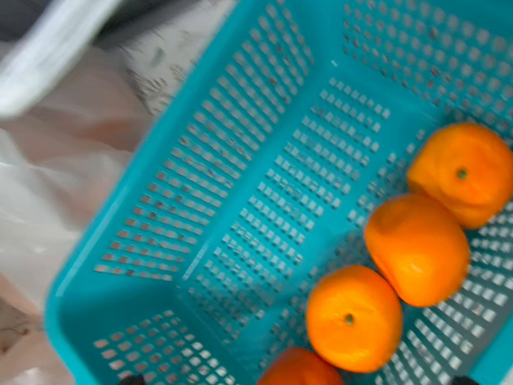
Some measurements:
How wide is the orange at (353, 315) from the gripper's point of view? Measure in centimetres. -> Looks like 7.0cm.
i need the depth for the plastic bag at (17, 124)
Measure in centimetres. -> Approximately 22.9cm.
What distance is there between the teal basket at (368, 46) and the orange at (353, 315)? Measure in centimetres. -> Close to 20.6cm.
